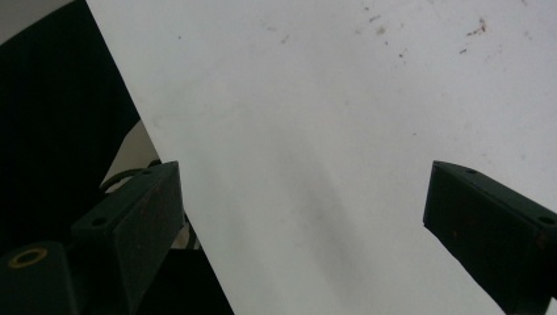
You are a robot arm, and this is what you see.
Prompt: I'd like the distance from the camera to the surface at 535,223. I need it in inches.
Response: 2.4in

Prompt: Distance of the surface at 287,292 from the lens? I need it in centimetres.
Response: 19.8cm

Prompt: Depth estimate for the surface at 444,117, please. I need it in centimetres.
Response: 19.4cm

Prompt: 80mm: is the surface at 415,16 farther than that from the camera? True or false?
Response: true

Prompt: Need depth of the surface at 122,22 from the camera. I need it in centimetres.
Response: 22.3cm

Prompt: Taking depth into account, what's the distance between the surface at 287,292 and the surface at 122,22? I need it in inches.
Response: 9.4in

